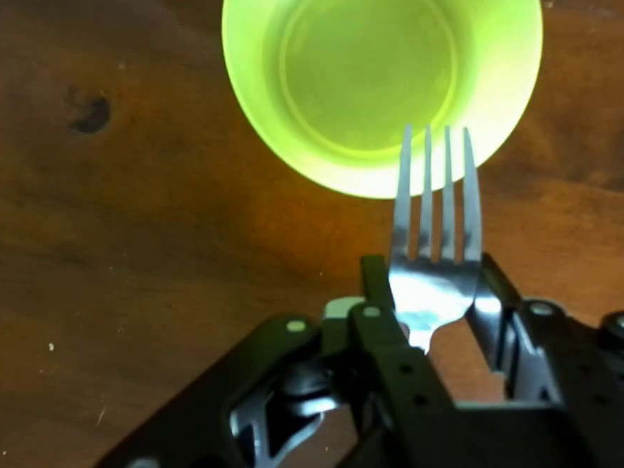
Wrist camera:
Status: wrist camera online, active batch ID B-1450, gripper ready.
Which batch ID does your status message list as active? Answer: B-1450
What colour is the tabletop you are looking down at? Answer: Brown
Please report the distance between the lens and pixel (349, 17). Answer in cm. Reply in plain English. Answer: Approximately 23.4 cm.
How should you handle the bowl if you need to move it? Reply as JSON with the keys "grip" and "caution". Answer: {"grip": "pinch the rim gently from one side", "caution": "keep it level and avoid squeezing hard enough to bend it"}
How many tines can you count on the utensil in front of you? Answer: Four tines
